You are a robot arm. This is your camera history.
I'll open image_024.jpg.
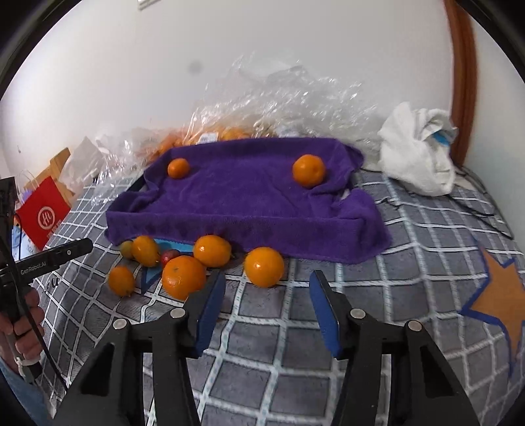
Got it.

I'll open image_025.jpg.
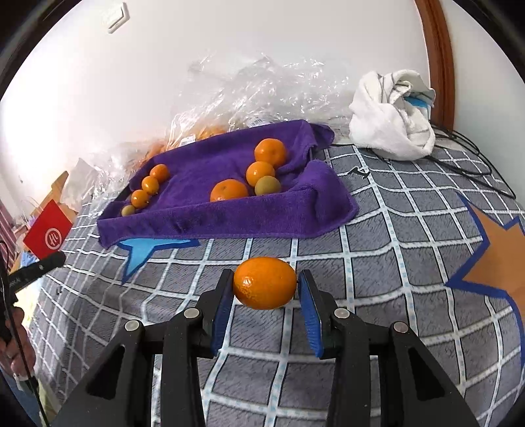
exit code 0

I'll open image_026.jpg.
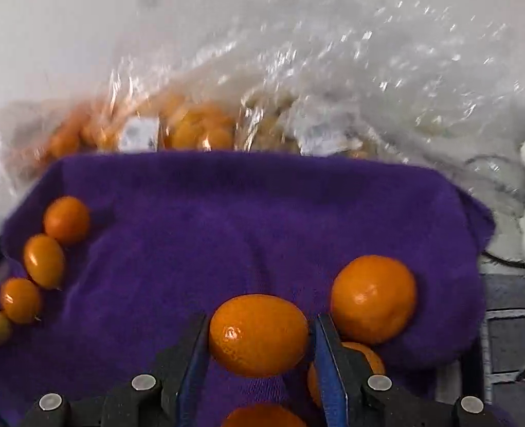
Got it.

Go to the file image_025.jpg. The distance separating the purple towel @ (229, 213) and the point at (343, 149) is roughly 19.1 centimeters.
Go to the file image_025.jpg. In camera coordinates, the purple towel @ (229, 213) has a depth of 18.3 centimeters.
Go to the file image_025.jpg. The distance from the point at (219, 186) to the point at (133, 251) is 15.0 centimeters.
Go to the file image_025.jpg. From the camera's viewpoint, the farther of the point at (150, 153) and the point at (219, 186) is the point at (150, 153).
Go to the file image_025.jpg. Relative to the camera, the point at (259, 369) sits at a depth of 10.3 centimeters.
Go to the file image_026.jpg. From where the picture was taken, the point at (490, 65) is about 21.2 centimeters away.
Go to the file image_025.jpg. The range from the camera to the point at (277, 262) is 11.3 centimeters.
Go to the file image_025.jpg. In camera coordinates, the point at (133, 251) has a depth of 22.6 centimeters.
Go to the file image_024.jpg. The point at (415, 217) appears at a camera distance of 20.2 centimeters.
